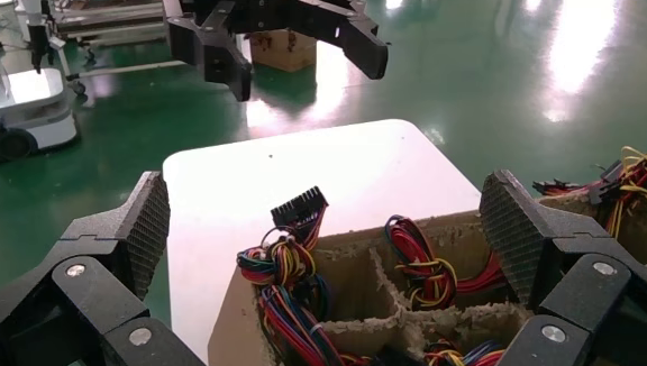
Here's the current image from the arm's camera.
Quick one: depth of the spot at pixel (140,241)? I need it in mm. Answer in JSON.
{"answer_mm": 119}

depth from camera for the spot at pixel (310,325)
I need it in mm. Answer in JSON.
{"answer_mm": 352}

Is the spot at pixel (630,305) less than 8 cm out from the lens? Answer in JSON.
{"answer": false}

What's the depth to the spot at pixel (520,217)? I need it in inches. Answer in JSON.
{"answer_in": 5.0}

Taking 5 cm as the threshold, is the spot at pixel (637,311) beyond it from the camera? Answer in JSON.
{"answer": true}

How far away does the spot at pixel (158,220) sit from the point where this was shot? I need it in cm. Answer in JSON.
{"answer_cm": 13.7}

